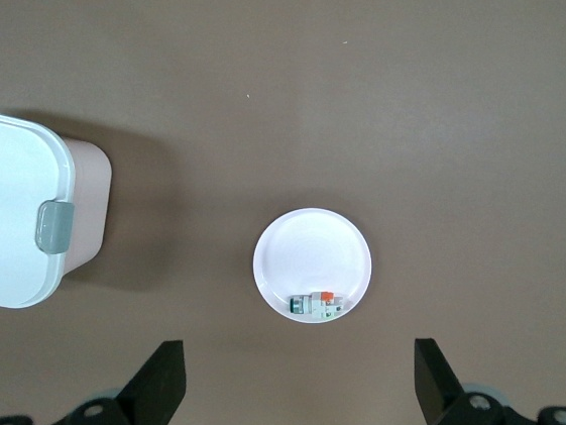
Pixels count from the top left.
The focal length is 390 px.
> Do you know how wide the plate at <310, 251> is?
18.3 centimetres.
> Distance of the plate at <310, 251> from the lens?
61.6 centimetres.
